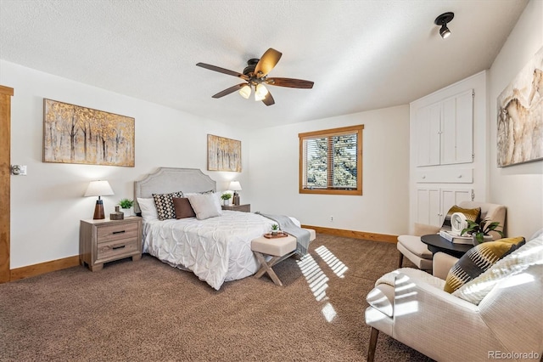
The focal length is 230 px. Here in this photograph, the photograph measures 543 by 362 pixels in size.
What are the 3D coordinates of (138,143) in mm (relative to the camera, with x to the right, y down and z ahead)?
(-2244, -638, 3842)

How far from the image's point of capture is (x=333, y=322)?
1852 millimetres

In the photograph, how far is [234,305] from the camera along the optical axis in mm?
2109

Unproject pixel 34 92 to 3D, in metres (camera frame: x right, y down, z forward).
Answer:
(-2.95, -1.10, 2.83)

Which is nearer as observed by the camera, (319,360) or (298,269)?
(319,360)

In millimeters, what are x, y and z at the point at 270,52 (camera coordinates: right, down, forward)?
(-11, -1129, 1996)

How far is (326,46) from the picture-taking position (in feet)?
7.48

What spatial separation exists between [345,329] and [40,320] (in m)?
2.49

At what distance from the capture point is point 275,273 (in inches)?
112

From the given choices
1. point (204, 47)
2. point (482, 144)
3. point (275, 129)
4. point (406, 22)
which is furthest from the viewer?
point (275, 129)

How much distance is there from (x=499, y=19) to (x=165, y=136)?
457 cm

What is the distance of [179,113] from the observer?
4.44 meters

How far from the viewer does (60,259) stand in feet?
9.84

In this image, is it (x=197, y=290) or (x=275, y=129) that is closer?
(x=197, y=290)

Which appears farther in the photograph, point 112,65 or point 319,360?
point 112,65

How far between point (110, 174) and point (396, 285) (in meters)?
3.94

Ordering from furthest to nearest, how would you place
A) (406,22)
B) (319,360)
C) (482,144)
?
1. (482,144)
2. (406,22)
3. (319,360)

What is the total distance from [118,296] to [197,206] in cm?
155

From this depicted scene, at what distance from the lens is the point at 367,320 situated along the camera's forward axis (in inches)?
56.3

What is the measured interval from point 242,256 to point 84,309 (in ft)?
4.88

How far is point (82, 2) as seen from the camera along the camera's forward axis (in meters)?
1.77

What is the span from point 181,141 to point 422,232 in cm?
426

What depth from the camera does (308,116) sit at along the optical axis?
191 inches
